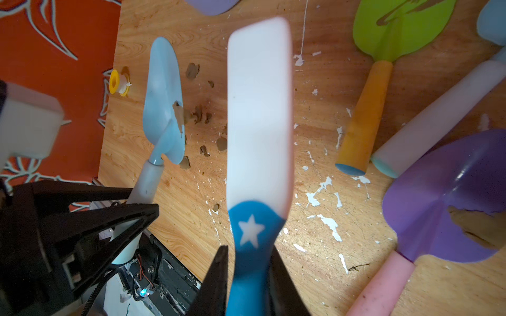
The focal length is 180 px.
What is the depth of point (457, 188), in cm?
14.5
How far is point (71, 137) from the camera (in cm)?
51.7
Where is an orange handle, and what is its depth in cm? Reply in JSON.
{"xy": [367, 117], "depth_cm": 15.9}
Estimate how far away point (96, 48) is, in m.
0.515
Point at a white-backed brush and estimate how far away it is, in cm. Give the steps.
Location: (259, 109)
Endpoints: (227, 166), (293, 167)
Size in pixels = sqrt((293 - 227)**2 + (167 - 166)**2) = 66 px
Actual size ~ 2.6 cm
Distance = focal length * actual size / size in pixels = 180 * 2.6 / 66 = 7.1 cm
